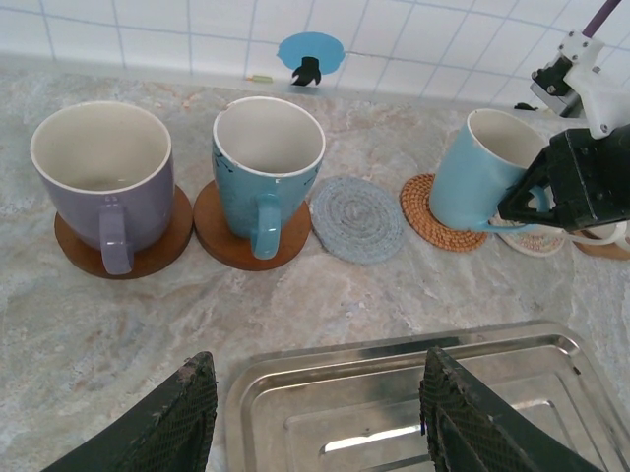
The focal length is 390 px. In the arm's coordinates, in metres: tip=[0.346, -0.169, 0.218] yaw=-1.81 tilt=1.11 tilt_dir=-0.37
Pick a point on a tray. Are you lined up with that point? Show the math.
Tray: pixel (333, 408)
Going straight down, the gripper lands at: (239, 456)
Error right in the picture ≈ 0.068 m
Error up in the picture ≈ 0.034 m
Picture right, in the arm's axes = (cos(yaw), sin(yaw)) = (cos(-1.81), sin(-1.81)) = (-0.237, -0.972)
Picture up, in the arm's axes = (-sin(yaw), cos(yaw)) = (0.972, -0.237)
Move = error right * picture right + error up * picture up = 0.068 * (-0.237, -0.972) + 0.034 * (0.972, -0.237) = (0.017, -0.074) m
Target = tip + move = (0.346, -0.169) + (0.017, -0.074) = (0.363, -0.243) m
Distance to move = sqrt(0.017^2 + (-0.074)^2) = 0.076 m
Lined up (within 0.02 m)? 0.076 >= 0.02, so no
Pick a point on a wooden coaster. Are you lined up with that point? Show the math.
Wooden coaster: pixel (152, 260)
Going straight down, the gripper lands at: (239, 456)
Error right in the picture ≈ -0.087 m
Error up in the picture ≈ 0.138 m
Picture right, in the arm's axes = (cos(yaw), sin(yaw)) = (cos(-1.81), sin(-1.81)) = (-0.237, -0.972)
Picture up, in the arm's axes = (-sin(yaw), cos(yaw)) = (0.972, -0.237)
Move = error right * picture right + error up * picture up = -0.087 * (-0.237, -0.972) + 0.138 * (0.972, -0.237) = (0.155, 0.052) m
Target = tip + move = (0.346, -0.169) + (0.155, 0.052) = (0.501, -0.117) m
Distance to move = sqrt(0.155^2 + 0.052^2) = 0.163 m
Lined up (within 0.02 m)? 0.163 >= 0.02, so no
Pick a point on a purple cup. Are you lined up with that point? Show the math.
Purple cup: pixel (101, 156)
Going straight down, the gripper lands at: (239, 456)
Error right in the picture ≈ -0.137 m
Error up in the picture ≈ 0.202 m
Picture right, in the arm's axes = (cos(yaw), sin(yaw)) = (cos(-1.81), sin(-1.81)) = (-0.237, -0.972)
Picture up, in the arm's axes = (-sin(yaw), cos(yaw)) = (0.972, -0.237)
Move = error right * picture right + error up * picture up = -0.137 * (-0.237, -0.972) + 0.202 * (0.972, -0.237) = (0.229, 0.085) m
Target = tip + move = (0.346, -0.169) + (0.229, 0.085) = (0.575, -0.084) m
Distance to move = sqrt(0.229^2 + 0.085^2) = 0.244 m
Lined up (within 0.02 m)? 0.244 >= 0.02, so no
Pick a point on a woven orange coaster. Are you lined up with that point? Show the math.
Woven orange coaster: pixel (414, 196)
Going straight down, the gripper lands at: (239, 456)
Error right in the picture ≈ 0.169 m
Error up in the picture ≈ 0.262 m
Picture right, in the arm's axes = (cos(yaw), sin(yaw)) = (cos(-1.81), sin(-1.81)) = (-0.237, -0.972)
Picture up, in the arm's axes = (-sin(yaw), cos(yaw)) = (0.972, -0.237)
Move = error right * picture right + error up * picture up = 0.169 * (-0.237, -0.972) + 0.262 * (0.972, -0.237) = (0.215, -0.226) m
Target = tip + move = (0.346, -0.169) + (0.215, -0.226) = (0.561, -0.395) m
Distance to move = sqrt(0.215^2 + (-0.226)^2) = 0.312 m
Lined up (within 0.02 m)? 0.312 >= 0.02, so no
